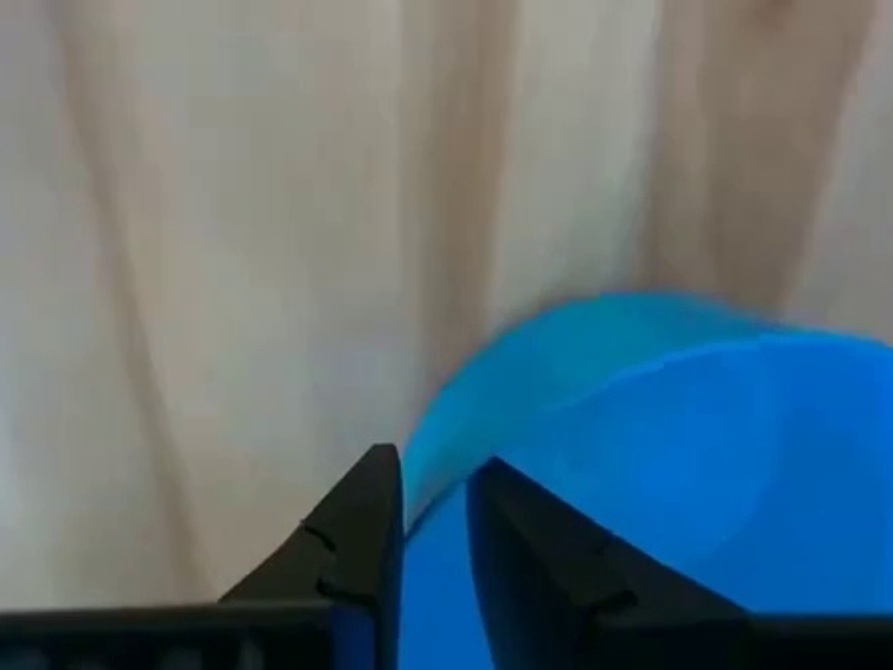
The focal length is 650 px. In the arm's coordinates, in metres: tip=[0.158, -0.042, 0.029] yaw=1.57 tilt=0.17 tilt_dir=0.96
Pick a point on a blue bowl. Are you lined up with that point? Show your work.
Blue bowl: pixel (778, 451)
Where the gripper would land: (401, 374)
Offset right in the picture ≈ 0.078 m
Offset up in the picture ≈ -0.012 m
Picture right, in the arm's axes = (cos(yaw), sin(yaw)) = (cos(1.57), sin(1.57)) = (0.001, 1.000)
Picture up, in the arm's axes = (-sin(yaw), cos(yaw)) = (-1.000, 0.001)
Move = offset right × picture right + offset up × picture up = 0.078 × (0.001, 1.000) + (-0.012) × (-1.000, 0.001) = (0.012, 0.078) m
New position = tip + move = (0.158, -0.042) + (0.012, 0.078) = (0.170, 0.036) m
Distance to move = √(0.012² + 0.078²) = 0.079 m
Lined up (within 0.02 m)? 0.079 ≥ 0.02, so no
